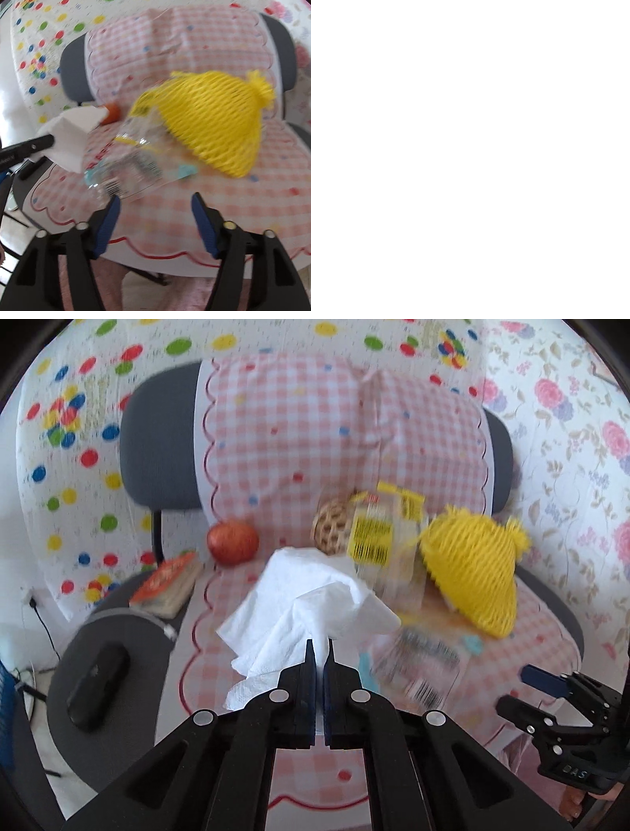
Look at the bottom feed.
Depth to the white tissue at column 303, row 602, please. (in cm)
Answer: Approximately 12.2 centimetres
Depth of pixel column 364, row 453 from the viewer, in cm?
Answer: Approximately 32.9 centimetres
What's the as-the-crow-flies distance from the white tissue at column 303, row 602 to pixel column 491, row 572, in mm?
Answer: Approximately 229 millimetres
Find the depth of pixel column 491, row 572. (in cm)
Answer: Approximately 22.3 centimetres
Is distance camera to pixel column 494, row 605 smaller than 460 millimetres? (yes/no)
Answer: Yes
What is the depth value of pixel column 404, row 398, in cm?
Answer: Approximately 30.5 centimetres
